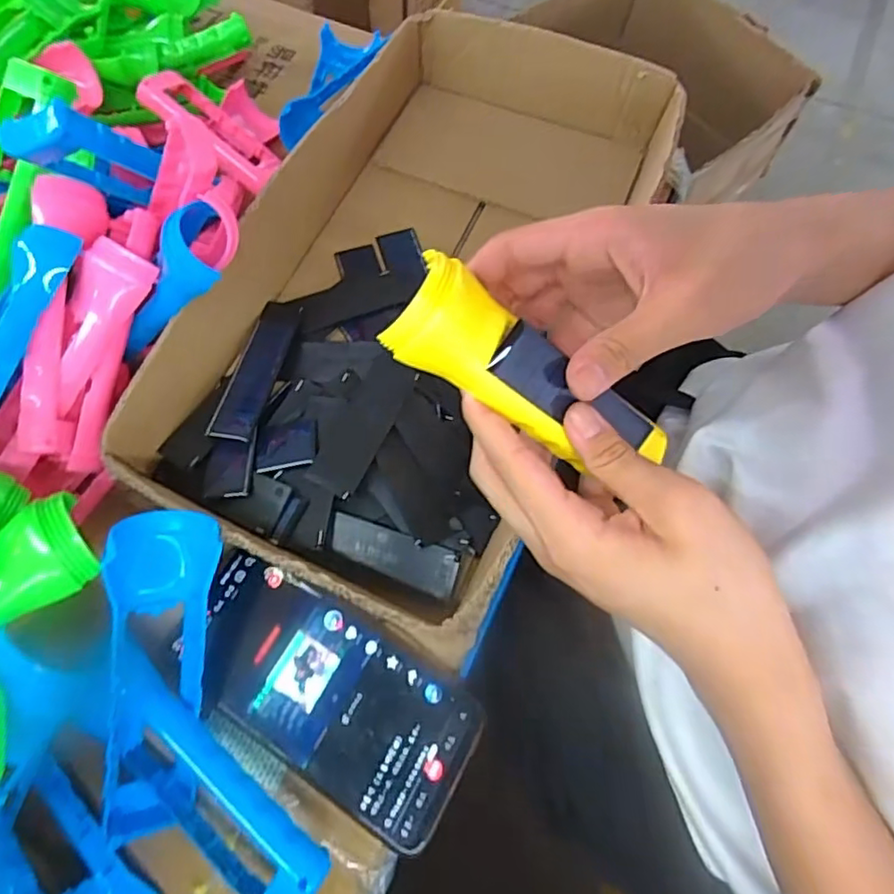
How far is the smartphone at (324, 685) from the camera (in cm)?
31.8
